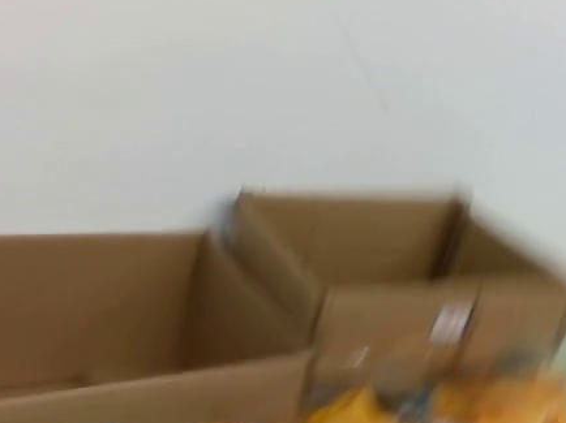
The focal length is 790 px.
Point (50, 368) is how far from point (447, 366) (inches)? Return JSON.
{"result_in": 13.9}

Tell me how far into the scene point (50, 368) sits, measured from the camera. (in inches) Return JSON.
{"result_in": 28.1}

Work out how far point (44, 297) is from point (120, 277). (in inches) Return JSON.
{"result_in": 2.5}

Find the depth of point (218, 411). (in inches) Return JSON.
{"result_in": 21.3}

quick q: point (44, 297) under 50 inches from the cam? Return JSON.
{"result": true}

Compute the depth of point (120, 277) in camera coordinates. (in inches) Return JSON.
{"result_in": 27.9}

